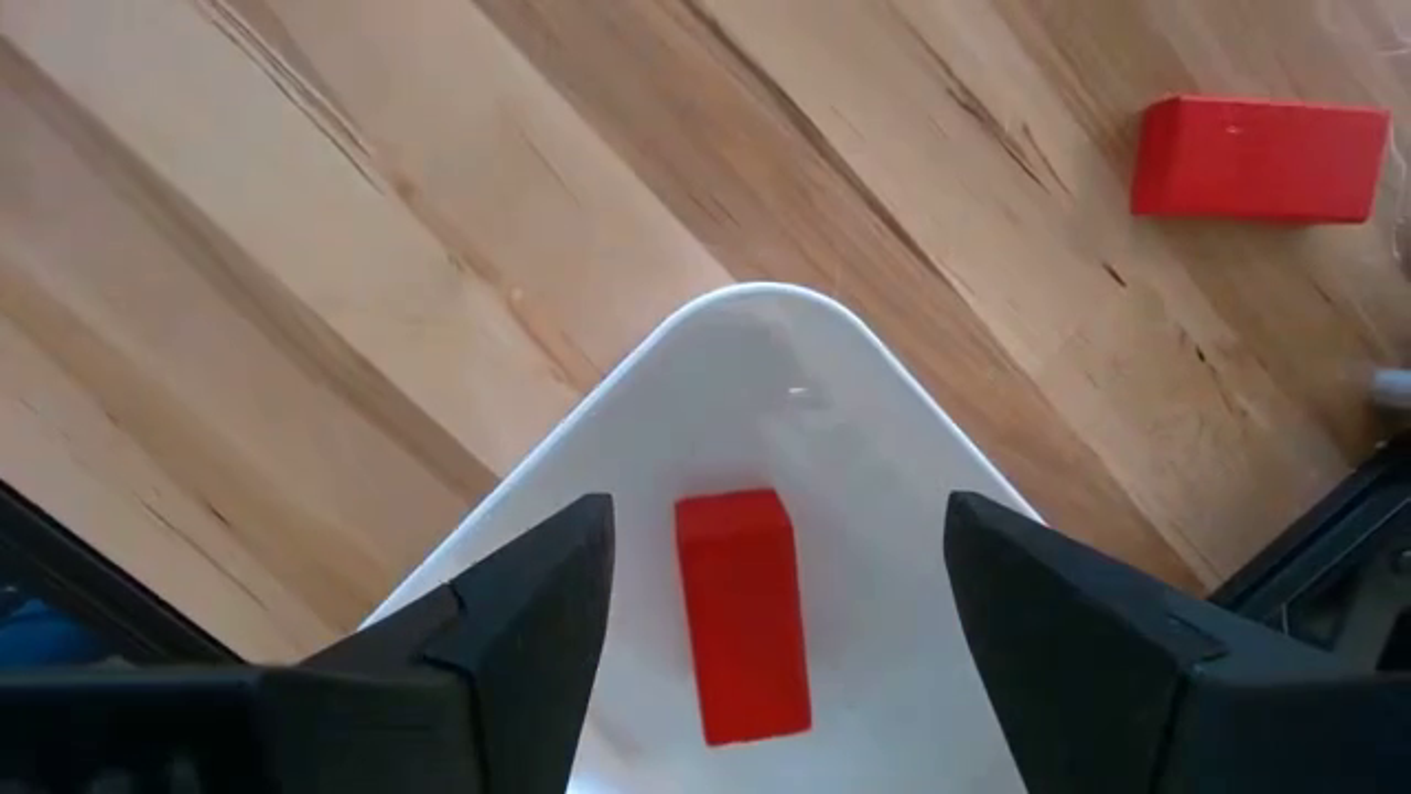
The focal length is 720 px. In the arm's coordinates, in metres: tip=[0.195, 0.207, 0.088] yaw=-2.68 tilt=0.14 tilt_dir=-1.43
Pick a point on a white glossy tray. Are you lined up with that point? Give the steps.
White glossy tray: at (770, 378)
Going straight down, the gripper lands at: (740, 385)
Error right in the picture ≈ 0.008 m
Error up in the picture ≈ 0.001 m
Picture right, in the arm's axes = (cos(yaw), sin(yaw)) = (cos(-2.68), sin(-2.68)) = (-0.895, -0.445)
Picture up, in the arm's axes = (-sin(yaw), cos(yaw)) = (0.445, -0.895)
Move = error right × picture right + error up × picture up = 0.008 × (-0.895, -0.445) + 0.001 × (0.445, -0.895) = (-0.007, -0.004) m
Goal = tip + move = (0.195, 0.207) + (-0.007, -0.004) = (0.188, 0.203) m
Length of the move = √((-0.007)² + (-0.004)²) = 0.008 m
Lined up (within 0.02 m)? 0.008 < 0.02, so yes
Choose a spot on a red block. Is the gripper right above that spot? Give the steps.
Red block: at (739, 607)
Going straight down, the gripper lands at: (740, 385)
Error right in the picture ≈ -0.003 m
Error up in the picture ≈ -0.048 m
Picture right, in the arm's axes = (cos(yaw), sin(yaw)) = (cos(-2.68), sin(-2.68)) = (-0.895, -0.445)
Picture up, in the arm's axes = (-sin(yaw), cos(yaw)) = (0.445, -0.895)
Move = error right × picture right + error up × picture up = -0.003 × (-0.895, -0.445) + (-0.048) × (0.445, -0.895) = (-0.019, 0.044) m
Goal = tip + move = (0.195, 0.207) + (-0.019, 0.044) = (0.176, 0.251) m
Length of the move = √((-0.019)² + 0.044²) = 0.048 m
Lined up (within 0.02 m)? 0.048 ≥ 0.02, so no
